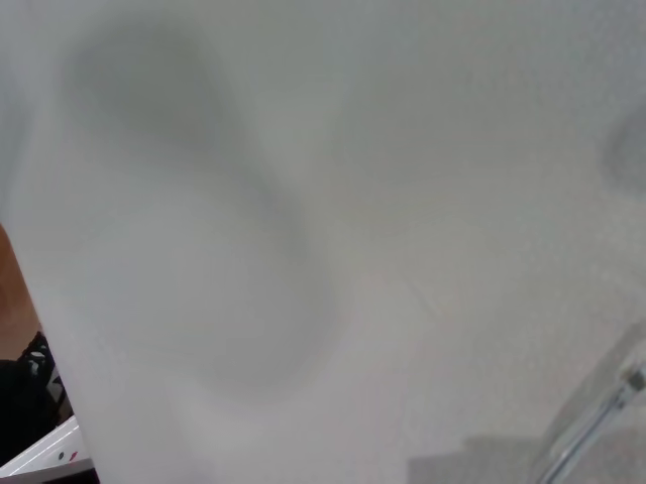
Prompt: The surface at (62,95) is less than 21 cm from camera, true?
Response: No.

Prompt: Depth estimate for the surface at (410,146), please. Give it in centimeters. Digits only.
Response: 22.5

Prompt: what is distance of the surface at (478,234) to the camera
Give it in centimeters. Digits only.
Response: 21.3

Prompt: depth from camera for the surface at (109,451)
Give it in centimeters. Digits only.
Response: 24.7

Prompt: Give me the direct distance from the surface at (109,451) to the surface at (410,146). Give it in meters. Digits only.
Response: 0.169

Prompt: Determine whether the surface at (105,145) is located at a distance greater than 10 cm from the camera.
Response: Yes.

